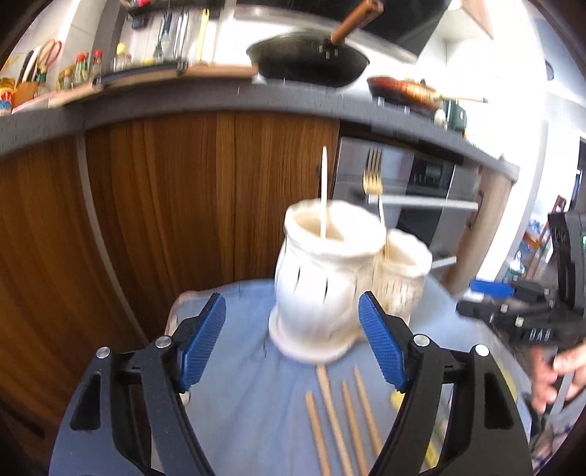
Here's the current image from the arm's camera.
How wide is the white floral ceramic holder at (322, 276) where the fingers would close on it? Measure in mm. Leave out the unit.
80
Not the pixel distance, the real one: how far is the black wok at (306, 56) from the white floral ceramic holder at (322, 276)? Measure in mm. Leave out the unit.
524
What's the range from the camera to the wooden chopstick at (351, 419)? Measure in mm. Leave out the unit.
161
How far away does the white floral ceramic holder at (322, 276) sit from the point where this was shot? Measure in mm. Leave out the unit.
164
